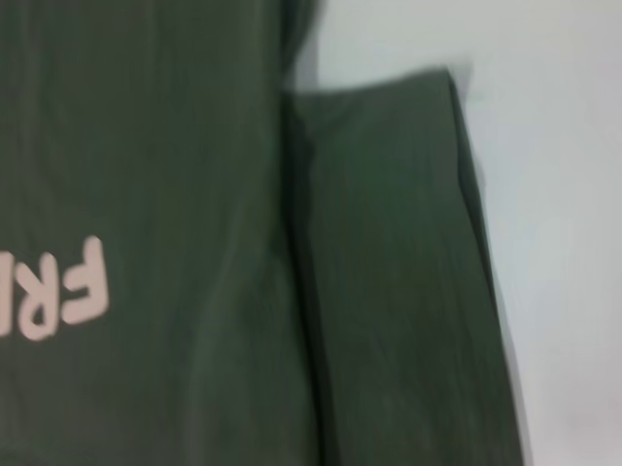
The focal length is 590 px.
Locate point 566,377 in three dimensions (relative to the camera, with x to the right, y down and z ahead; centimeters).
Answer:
(9.5, 5.4, 22.7)

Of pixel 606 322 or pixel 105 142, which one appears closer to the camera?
pixel 606 322

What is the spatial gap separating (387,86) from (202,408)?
0.589ft

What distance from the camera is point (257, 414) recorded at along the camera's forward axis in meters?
0.276

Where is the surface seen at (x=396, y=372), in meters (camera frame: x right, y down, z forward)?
(0.034, 0.059, 0.255)

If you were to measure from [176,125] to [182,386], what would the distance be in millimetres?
142

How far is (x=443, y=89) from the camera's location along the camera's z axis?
26.0 centimetres

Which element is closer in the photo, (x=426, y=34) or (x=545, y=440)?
(x=545, y=440)

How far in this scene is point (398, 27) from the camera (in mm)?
284

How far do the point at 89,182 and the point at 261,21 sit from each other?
13.9 cm

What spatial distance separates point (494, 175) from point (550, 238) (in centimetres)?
3.5

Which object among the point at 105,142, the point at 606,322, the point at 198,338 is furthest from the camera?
the point at 105,142

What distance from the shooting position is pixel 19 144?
38.6cm

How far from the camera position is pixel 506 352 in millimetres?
238

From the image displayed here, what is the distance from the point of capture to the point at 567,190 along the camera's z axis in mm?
237

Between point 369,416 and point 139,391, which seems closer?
point 369,416

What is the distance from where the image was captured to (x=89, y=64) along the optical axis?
0.370 meters

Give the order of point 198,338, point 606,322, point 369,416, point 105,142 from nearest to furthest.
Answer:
point 606,322 < point 369,416 < point 198,338 < point 105,142

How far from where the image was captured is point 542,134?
245 mm

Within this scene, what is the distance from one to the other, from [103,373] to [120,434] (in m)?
0.034

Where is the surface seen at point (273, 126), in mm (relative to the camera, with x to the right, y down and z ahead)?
(-22, -55, 300)

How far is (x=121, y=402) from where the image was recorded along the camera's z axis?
31.7 centimetres

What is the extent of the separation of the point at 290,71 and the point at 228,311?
0.416ft
